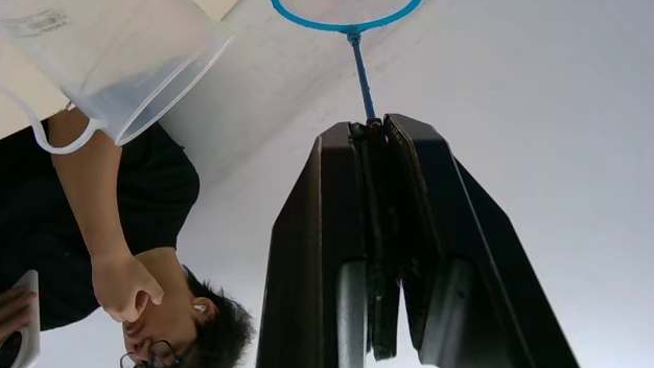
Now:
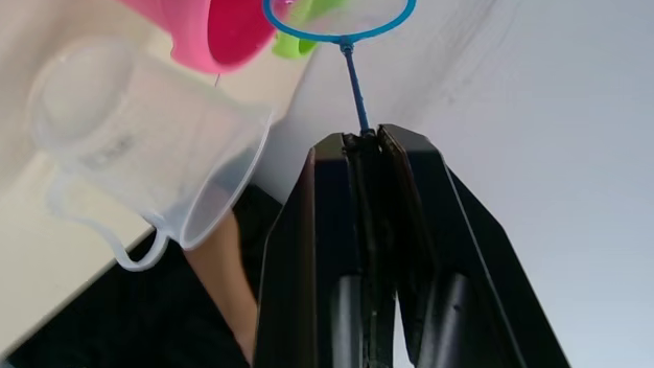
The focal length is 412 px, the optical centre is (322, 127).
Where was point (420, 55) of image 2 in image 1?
hidden
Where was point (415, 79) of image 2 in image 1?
[334, 52]
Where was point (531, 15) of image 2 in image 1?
[449, 26]
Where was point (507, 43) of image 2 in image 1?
[422, 44]
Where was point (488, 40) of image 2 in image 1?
[408, 36]
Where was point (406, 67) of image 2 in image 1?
[330, 38]
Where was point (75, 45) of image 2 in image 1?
out of view
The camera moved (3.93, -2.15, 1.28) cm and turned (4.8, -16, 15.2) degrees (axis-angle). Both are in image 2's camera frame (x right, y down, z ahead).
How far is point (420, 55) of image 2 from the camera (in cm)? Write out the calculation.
Same point in image 1: hidden, so can't triangulate
Estimated depth ≈ 73.7 cm
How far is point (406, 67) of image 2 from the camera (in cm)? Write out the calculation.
Same point in image 1: (330, 38)
Lens distortion: small
Without the rotation = (330, 38) rotated by (-4.8, 16, -15.2) degrees = (426, 56)
Parallax in x = 426 − 406 = 20 px
Pixels from centre = 426 − 322 = 104 px
Depth = (focal length × move right − pixels from centre × move ahead) / parallax = (412 × 3.93 − 104 × 1.28) / 20 = (1619.16 − 133.12) / 20 = 1486.04 / 20 = 74.3 cm
